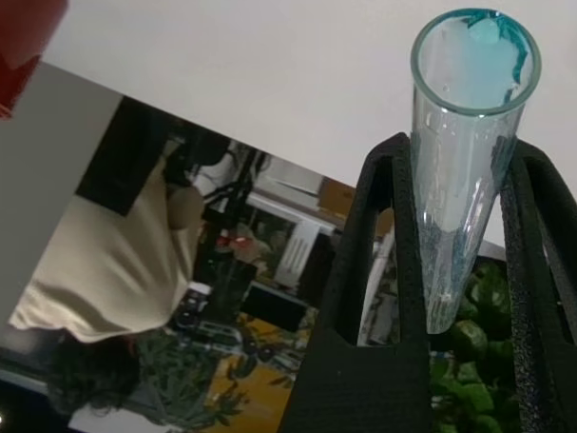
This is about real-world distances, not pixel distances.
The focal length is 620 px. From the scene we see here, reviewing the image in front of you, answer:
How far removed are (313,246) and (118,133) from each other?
166.5 centimetres

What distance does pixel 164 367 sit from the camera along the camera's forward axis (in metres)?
3.736

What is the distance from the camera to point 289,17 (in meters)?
0.295

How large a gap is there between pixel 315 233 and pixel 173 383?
4.410ft

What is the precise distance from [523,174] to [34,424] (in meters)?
4.571

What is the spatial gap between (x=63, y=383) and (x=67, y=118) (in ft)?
3.291

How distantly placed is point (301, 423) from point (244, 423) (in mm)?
3973

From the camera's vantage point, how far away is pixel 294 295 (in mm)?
2995

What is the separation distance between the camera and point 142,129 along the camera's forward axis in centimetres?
155.0

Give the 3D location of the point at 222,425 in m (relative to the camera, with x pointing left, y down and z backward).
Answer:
(0.363, 1.240, -3.866)

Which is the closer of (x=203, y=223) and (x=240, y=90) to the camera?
(x=240, y=90)

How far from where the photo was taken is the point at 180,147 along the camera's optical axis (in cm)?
171.8

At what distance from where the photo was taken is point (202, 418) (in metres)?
3.803

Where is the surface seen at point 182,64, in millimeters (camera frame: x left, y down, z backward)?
(71, -107, -445)

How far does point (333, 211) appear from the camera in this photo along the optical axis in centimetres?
257.6

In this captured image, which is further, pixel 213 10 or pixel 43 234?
pixel 43 234

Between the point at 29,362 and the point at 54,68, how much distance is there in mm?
3462

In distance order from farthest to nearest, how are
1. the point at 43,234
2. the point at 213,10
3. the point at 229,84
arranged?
1. the point at 43,234
2. the point at 229,84
3. the point at 213,10

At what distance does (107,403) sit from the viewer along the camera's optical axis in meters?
1.746

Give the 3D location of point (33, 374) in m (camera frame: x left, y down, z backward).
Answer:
(1.482, 0.933, -4.070)

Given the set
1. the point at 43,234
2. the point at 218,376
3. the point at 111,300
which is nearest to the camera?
the point at 43,234

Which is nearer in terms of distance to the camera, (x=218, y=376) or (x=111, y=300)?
(x=111, y=300)

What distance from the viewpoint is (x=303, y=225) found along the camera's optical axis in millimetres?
3087
